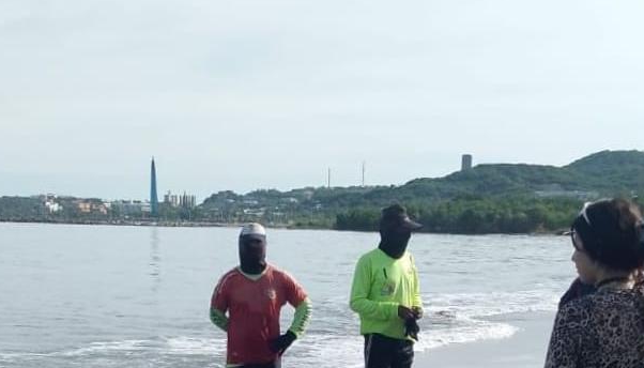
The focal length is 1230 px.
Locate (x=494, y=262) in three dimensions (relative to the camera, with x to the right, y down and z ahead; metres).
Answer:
(7.26, 3.30, 52.95)

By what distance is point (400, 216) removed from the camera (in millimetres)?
8712

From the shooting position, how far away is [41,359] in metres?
17.9

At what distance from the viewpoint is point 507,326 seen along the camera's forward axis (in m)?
21.9

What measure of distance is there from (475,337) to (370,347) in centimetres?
1151

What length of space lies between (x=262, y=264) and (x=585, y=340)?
5.36 metres

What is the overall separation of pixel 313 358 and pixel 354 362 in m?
0.65

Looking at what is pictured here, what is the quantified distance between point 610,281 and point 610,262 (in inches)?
2.4

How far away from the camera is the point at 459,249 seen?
69270 mm

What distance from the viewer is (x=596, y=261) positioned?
3921 mm

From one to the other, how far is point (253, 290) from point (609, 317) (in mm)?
5267

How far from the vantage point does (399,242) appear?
28.6 ft

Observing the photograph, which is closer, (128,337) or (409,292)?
(409,292)

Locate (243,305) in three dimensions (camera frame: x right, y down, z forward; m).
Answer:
(-0.57, 0.87, 8.84)

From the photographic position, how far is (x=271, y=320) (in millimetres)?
8929

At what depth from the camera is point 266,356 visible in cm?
892

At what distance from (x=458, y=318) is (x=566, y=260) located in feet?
111

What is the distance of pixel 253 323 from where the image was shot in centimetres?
884

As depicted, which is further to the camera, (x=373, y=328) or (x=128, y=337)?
(x=128, y=337)

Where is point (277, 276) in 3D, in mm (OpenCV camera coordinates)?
(-329, 678, 9082)
